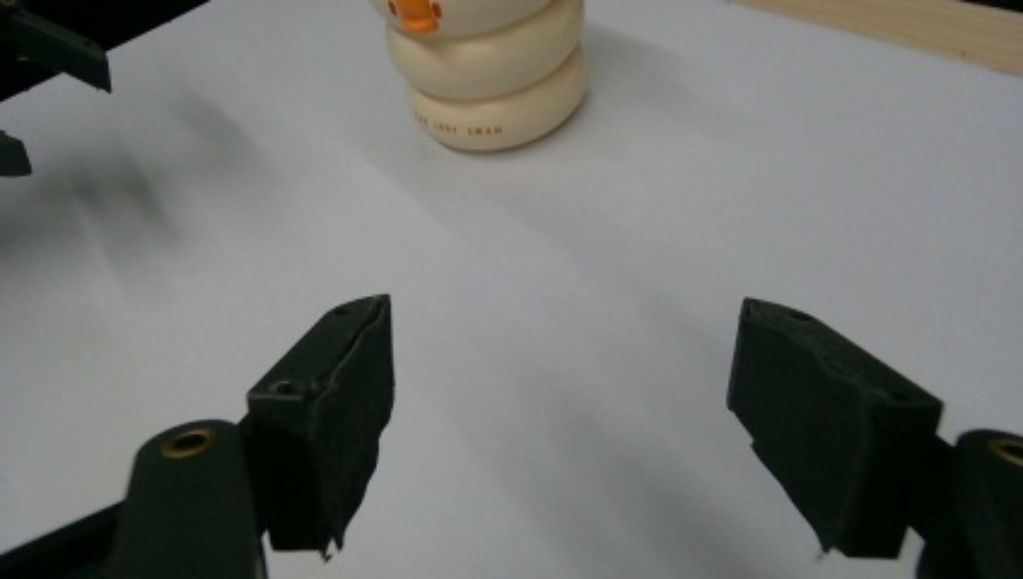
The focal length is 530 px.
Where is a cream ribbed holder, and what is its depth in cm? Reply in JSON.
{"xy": [488, 59], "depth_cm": 23.7}
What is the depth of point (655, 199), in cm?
24.8
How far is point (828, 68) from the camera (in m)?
0.280
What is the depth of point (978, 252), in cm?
20.3
